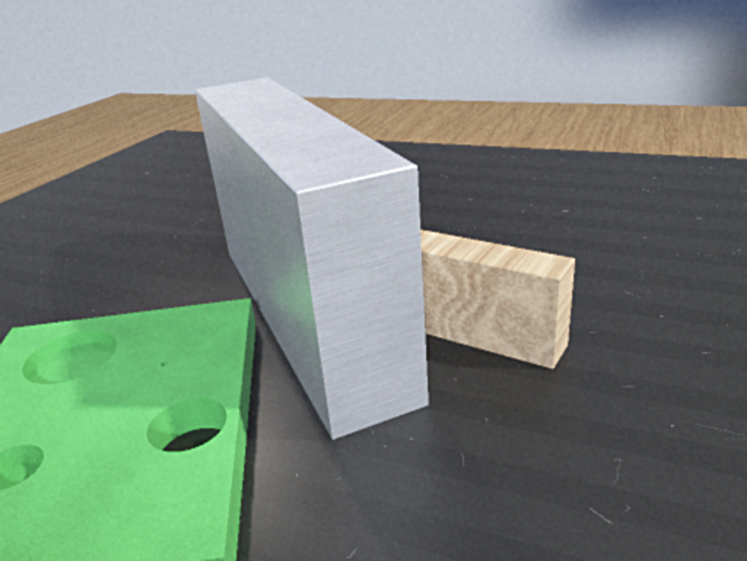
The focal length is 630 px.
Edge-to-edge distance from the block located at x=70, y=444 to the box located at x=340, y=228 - 7 mm
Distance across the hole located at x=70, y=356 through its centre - 55 mm
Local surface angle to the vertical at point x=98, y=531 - 90 deg
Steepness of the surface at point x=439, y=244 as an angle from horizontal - 0 deg
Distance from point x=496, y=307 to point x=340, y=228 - 133 mm
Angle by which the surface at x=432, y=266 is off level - 90 deg
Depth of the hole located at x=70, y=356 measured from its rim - 9 mm
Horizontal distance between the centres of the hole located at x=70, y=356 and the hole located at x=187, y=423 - 114 mm
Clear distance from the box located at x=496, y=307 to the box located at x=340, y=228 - 22 mm
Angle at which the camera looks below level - 29 deg
